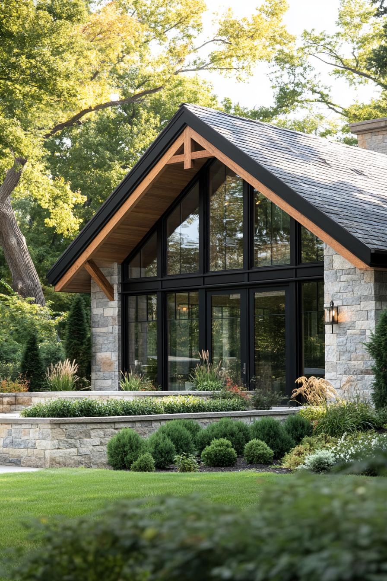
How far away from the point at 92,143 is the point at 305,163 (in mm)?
16286

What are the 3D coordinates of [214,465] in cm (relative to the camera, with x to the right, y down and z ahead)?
(26, 226, 959)

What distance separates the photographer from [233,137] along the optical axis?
1523cm

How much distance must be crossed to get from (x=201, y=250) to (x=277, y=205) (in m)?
3.13

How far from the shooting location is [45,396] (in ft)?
49.3

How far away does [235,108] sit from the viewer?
33.8 meters

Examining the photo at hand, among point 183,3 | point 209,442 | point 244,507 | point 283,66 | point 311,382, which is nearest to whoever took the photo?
point 244,507

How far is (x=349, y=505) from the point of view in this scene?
6.81 feet

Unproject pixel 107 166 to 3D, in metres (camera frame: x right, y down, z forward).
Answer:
(-3.51, -5.04, 30.27)

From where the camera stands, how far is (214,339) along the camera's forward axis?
1606 centimetres

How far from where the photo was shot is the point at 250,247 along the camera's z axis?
1559cm

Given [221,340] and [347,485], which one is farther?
[221,340]

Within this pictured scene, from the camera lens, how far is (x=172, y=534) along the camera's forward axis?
2.22 meters

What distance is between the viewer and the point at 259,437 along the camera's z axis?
10.5 meters

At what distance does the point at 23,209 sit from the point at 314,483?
37.8 meters

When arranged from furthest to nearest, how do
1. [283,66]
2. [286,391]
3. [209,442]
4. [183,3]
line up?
[283,66] > [183,3] > [286,391] > [209,442]

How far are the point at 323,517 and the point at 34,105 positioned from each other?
1876cm

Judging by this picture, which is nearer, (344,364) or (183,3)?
(344,364)

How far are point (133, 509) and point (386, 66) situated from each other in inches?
612

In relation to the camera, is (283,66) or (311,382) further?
(283,66)

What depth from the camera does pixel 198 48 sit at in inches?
1172

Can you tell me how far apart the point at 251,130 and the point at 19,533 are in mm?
12848

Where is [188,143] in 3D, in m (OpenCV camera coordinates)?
(-0.09, -3.06, 15.52)
